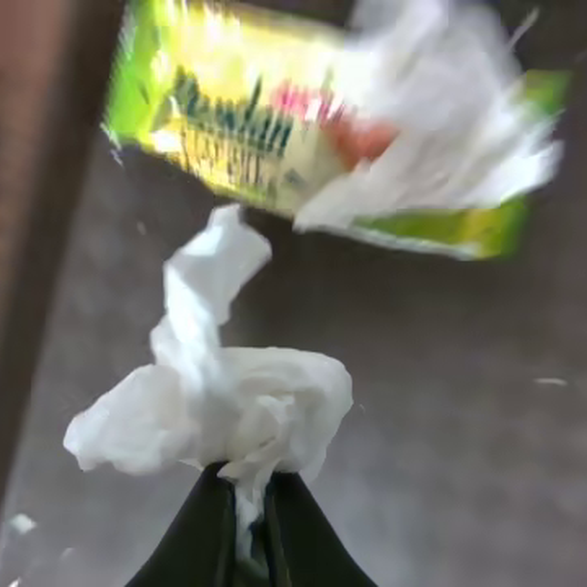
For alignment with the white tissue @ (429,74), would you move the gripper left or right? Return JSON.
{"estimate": "right"}

